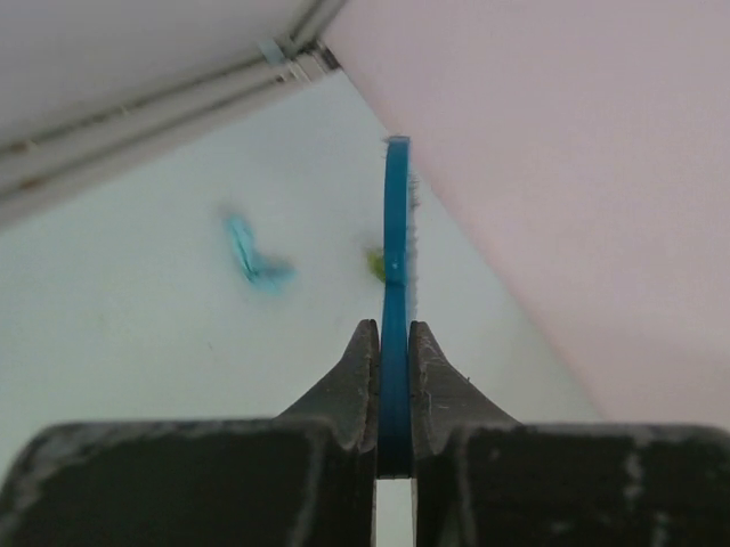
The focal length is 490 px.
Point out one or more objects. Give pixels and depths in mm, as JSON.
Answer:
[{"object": "wall", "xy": [663, 228], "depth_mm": 474}]

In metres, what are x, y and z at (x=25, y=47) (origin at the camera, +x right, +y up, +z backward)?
(-0.211, 0.142, -0.324)

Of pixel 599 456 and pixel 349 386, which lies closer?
pixel 599 456

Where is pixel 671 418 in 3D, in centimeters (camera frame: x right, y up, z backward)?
(39.5, -18.8, -59.6)

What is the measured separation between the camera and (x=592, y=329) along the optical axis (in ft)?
1.939

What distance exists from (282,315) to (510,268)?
1.042ft

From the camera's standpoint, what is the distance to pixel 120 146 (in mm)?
414

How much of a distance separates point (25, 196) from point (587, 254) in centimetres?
52.3

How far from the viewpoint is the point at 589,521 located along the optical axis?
1.18 inches

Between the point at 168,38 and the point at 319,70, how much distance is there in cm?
19.0

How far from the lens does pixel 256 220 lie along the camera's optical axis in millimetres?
439

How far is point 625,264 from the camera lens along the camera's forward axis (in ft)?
1.699

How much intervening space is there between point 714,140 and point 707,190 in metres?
0.049

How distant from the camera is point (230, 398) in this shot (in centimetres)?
37.5

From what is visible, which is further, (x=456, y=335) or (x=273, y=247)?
(x=456, y=335)

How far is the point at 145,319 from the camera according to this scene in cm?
36.0

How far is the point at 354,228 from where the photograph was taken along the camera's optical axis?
498mm

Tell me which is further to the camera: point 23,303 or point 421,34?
point 421,34
